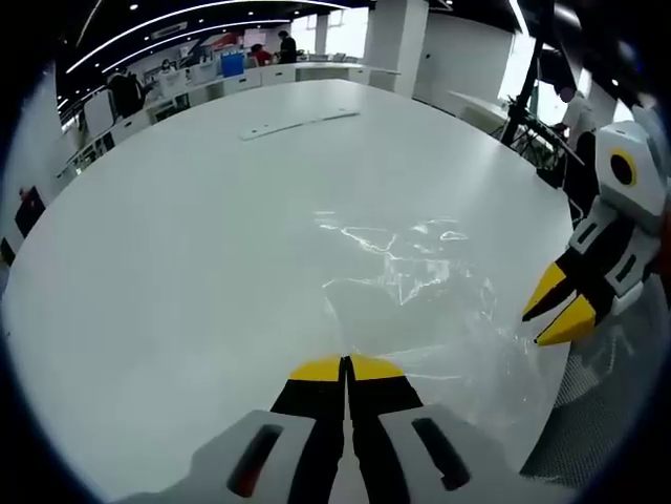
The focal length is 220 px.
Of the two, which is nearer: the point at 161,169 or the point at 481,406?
the point at 481,406

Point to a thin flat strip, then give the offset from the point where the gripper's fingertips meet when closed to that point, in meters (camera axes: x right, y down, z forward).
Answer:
(299, 123), offset (-0.088, -0.328, 0.285)

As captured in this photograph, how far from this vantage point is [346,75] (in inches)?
86.90

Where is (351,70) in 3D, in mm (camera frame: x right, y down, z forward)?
(131, -2399, 2182)

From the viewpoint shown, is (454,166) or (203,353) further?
(454,166)

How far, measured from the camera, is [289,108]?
49.1cm

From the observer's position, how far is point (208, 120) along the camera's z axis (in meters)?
0.462

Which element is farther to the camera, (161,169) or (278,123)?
(278,123)

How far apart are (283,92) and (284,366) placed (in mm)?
873

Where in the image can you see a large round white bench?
(178, 242)

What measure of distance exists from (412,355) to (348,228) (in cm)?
13.4

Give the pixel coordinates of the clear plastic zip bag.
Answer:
(419, 284)

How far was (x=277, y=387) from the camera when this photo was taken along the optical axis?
12.5 cm

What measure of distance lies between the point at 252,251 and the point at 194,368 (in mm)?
116

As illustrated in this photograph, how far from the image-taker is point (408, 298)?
6.98 inches

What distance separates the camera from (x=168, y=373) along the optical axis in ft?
0.372

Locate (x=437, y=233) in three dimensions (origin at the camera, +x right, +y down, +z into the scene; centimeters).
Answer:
(10.6, -2.2, 22.9)

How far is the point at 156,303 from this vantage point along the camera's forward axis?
5.79 inches

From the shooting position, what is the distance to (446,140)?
0.445m

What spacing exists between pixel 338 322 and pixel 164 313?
0.154m
